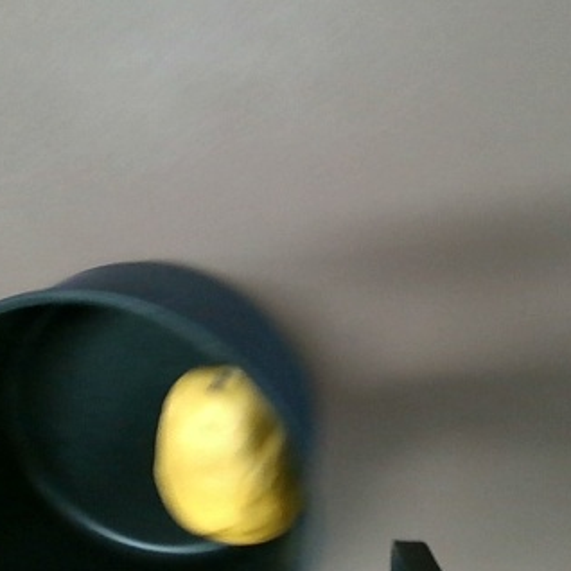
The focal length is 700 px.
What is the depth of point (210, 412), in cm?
27.7
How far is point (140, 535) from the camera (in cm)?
34.9
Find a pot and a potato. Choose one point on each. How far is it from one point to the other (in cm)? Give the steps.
Pot: pixel (47, 480), depth: about 35.0 cm
Potato: pixel (225, 456), depth: about 27.6 cm
Gap in the image plane: about 9.6 cm
Depth gap = 35.0 - 27.6 = 7.4 cm
Straight-line distance = sqrt(gap in the image plane^2 + depth gap^2) = sqrt(9.6^2 + 7.4^2) = 12.1 cm
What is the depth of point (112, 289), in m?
0.276
